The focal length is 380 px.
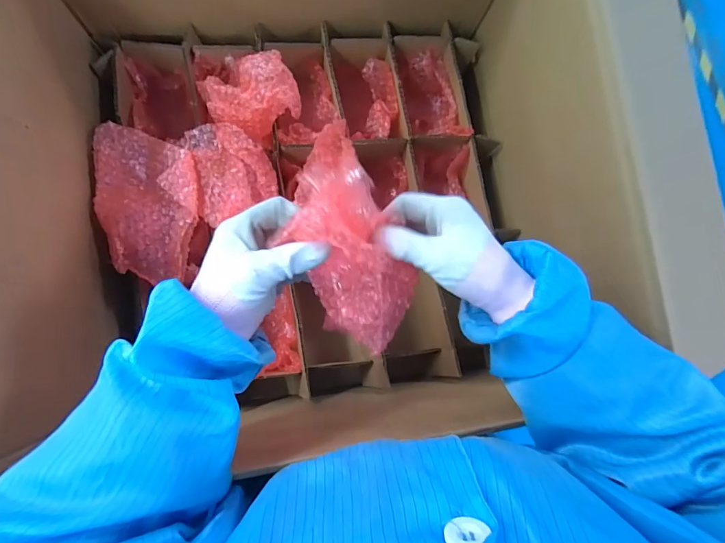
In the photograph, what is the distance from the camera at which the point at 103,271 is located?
473 mm

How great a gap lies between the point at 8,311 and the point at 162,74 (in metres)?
0.378

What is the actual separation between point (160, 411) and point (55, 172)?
12.75 inches

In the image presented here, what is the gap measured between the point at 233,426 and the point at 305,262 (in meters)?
0.119

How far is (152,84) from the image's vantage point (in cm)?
53.5

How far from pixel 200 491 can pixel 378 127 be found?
465 millimetres

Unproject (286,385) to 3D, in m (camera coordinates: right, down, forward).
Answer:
(-0.108, 0.162, 0.541)

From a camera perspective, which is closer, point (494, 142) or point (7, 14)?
point (7, 14)

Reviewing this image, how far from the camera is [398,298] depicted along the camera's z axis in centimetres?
30.6

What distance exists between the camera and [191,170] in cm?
44.3

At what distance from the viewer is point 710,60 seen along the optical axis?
1460mm

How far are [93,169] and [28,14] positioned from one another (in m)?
0.157

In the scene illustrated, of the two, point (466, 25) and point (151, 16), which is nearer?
point (151, 16)

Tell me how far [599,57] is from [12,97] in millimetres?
558

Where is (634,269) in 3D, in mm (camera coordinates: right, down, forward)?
(252, -2, 353)

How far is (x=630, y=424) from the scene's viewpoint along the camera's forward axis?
0.244 meters

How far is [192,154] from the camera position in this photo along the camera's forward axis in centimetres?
45.5

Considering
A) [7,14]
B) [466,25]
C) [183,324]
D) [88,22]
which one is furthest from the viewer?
[466,25]

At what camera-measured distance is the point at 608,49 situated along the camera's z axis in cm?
36.0

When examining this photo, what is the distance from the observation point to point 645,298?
0.347 meters

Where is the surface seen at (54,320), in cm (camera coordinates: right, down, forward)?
(-30.3, 4.8, 37.6)

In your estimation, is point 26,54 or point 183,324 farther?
point 26,54

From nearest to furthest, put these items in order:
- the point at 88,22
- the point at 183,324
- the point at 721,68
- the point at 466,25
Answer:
the point at 183,324 < the point at 88,22 < the point at 466,25 < the point at 721,68
